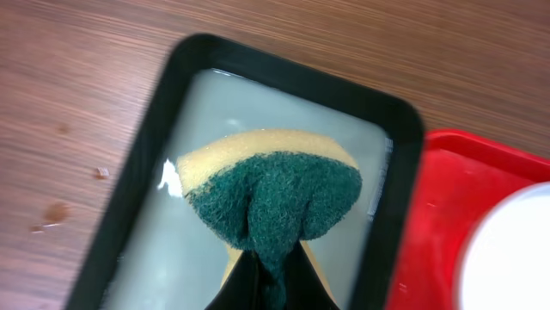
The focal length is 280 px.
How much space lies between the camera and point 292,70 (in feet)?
0.665

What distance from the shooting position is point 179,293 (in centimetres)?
20.4

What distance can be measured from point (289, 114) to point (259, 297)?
166 mm

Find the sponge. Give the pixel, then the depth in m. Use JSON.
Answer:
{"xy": [275, 194], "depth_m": 0.079}

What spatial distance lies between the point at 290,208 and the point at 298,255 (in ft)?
0.044

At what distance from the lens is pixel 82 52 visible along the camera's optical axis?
0.756ft

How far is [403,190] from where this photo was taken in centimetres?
19.6

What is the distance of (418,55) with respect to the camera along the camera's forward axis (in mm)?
250

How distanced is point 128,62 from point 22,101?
0.285ft

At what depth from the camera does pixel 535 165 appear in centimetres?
22.4

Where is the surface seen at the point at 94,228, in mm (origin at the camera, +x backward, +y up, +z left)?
(-210, -55, 137)

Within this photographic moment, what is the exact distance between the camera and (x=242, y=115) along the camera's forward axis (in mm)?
226

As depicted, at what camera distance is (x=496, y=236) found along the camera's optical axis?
0.736ft

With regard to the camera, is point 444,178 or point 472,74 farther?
point 472,74

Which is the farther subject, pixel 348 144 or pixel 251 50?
pixel 348 144

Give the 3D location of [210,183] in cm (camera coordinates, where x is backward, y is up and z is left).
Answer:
(-7.5, -0.7, 1.7)

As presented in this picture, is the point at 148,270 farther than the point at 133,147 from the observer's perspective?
Yes

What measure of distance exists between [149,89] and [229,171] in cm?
18.9
